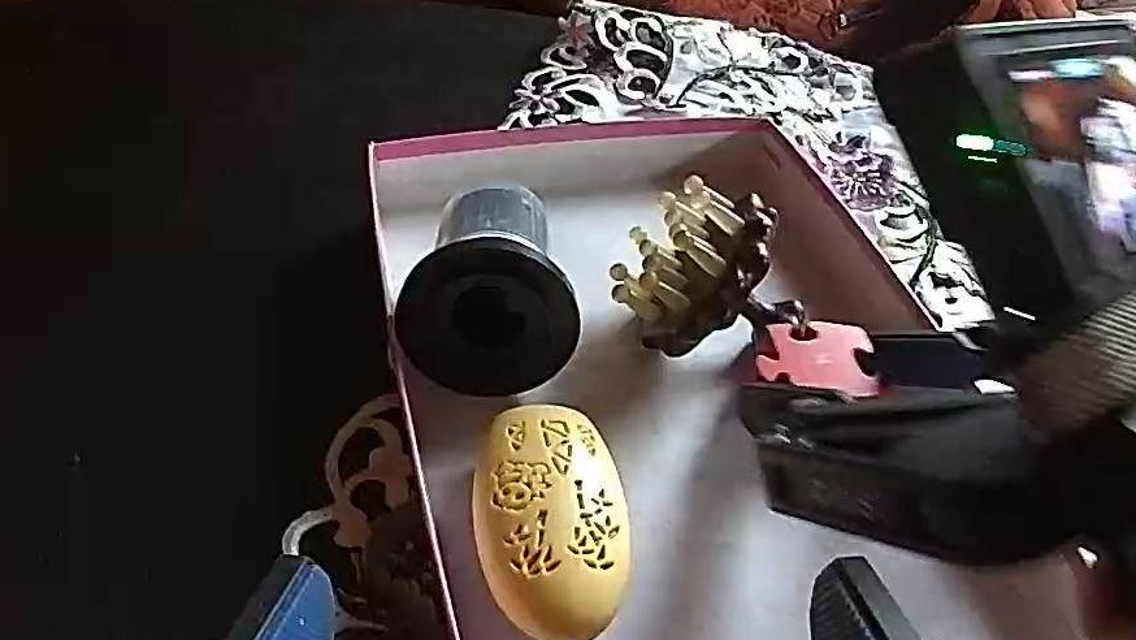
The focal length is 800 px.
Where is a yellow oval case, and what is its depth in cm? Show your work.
Pixel: (547, 498)
Opposite edges: (473, 524), (628, 524)
Span in the image = 628 - 473 = 155 px
Physical span ≈ 4.2 cm
Depth = focal length × physical span / span in the image = 800 × 4.2 / 155 = 21.7 cm
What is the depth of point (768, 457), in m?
0.187
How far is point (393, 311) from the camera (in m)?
0.250
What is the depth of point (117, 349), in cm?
26.9
